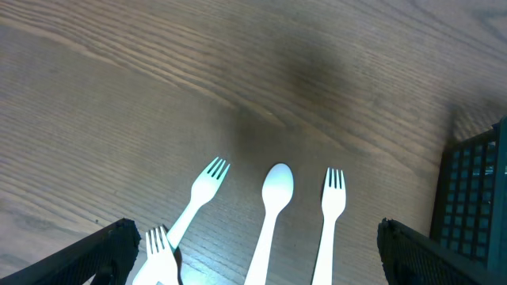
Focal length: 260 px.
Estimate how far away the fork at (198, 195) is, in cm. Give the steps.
True size ≈ 10.2 cm
Endpoints: (168, 239), (224, 160)
Size in the image = √((224 − 168)² + (239 − 160)²) = 97 px
Distance from the camera = focal length × true size / size in the image = 260 × 10.2 / 97 = 27.3 cm
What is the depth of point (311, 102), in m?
0.315
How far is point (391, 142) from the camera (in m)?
0.309
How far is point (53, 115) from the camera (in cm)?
29.7
